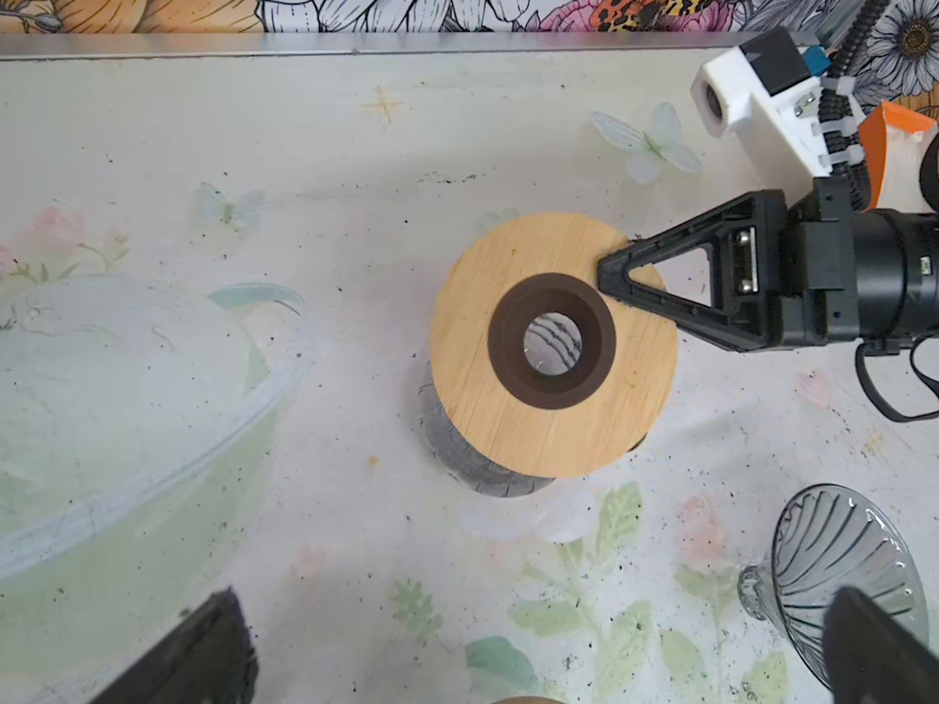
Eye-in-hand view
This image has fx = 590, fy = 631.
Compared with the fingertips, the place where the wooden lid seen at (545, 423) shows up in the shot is higher.
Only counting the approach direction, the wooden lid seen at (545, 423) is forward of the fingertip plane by 17.0 cm.
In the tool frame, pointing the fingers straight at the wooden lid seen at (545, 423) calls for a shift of 0.6 cm to the right and 9.5 cm down.
